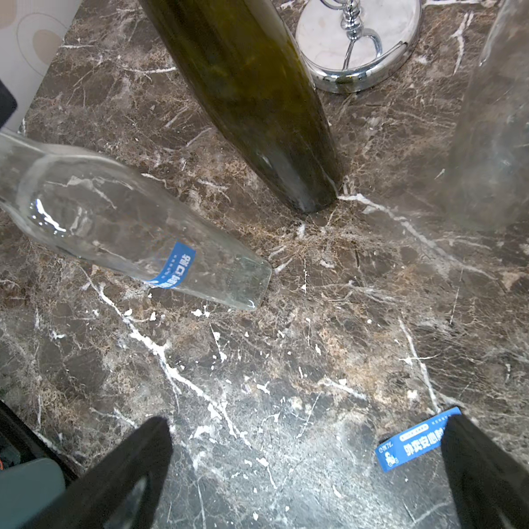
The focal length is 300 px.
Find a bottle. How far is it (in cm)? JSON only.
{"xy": [229, 42], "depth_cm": 14.7}
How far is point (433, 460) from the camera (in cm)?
24.4
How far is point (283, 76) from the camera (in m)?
0.174
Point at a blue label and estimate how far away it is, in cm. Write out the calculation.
Location: (182, 256)
Opposite edges: (160, 286), (190, 247)
Span in pixels = √((190 − 160)² + (286 − 247)²) = 49 px
Actual span ≈ 3.2 cm
Distance from the camera = focal length × actual span ÷ span in pixels = 300 × 3.2 ÷ 49 = 19.6 cm
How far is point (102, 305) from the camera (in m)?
0.384
